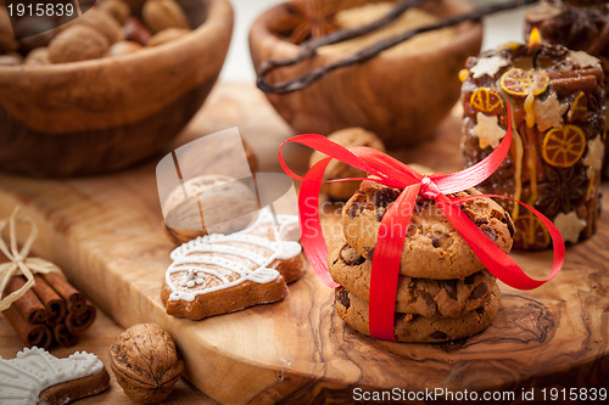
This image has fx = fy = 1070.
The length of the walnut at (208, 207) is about 4.2 cm.
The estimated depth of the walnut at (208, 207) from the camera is 48.4 cm.
